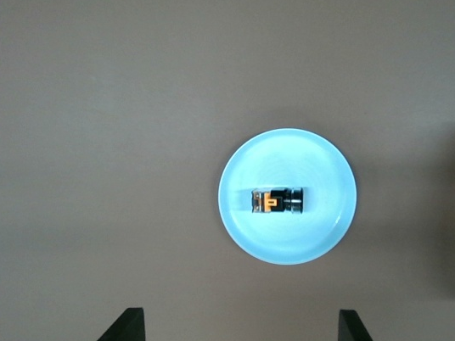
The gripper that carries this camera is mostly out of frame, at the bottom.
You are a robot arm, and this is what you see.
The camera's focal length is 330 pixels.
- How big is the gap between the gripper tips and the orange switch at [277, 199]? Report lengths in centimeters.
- roughly 27.4 centimeters
